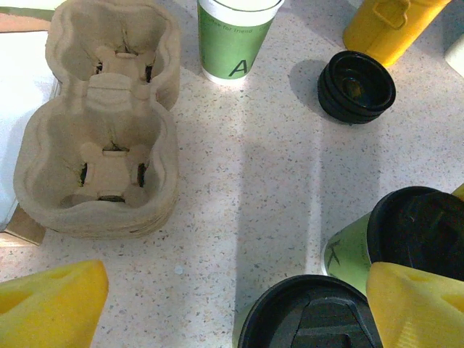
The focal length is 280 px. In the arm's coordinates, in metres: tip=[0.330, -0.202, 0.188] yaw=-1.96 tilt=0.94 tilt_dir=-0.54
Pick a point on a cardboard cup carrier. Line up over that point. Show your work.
Cardboard cup carrier: at (109, 123)
Spot straight below the gripper: (198, 297)
Error right in the picture: about -0.083 m
Error up in the picture: about 0.124 m
Picture right, in the arm's axes = (cos(yaw), sin(yaw)) = (cos(-1.96), sin(-1.96)) = (-0.379, -0.925)
Picture up, in the arm's axes = (-sin(yaw), cos(yaw)) = (0.925, -0.379)
Move = error right * picture right + error up * picture up = -0.083 * (-0.379, -0.925) + 0.124 * (0.925, -0.379) = (0.146, 0.030) m
Goal = tip + move = (0.330, -0.202) + (0.146, 0.030) = (0.476, -0.172) m
Length of the move = sqrt(0.146^2 + 0.030^2) = 0.149 m
Lined up before moving (within 0.02 m)? 0.149 >= 0.02, so no
